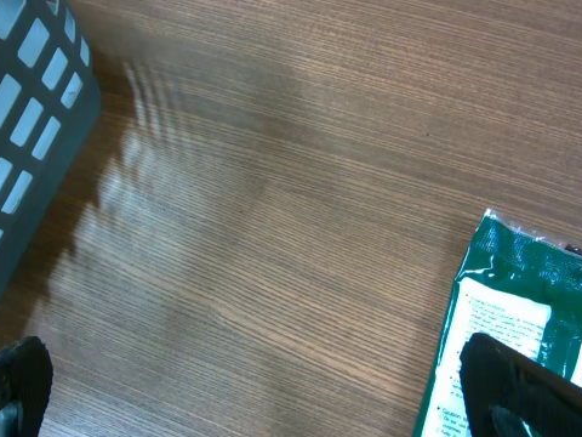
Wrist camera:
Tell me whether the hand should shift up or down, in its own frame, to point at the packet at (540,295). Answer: Down.
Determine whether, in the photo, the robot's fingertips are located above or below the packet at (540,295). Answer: Below.
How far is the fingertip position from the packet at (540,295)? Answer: 221 mm.
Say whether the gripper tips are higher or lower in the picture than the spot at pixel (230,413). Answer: Higher.
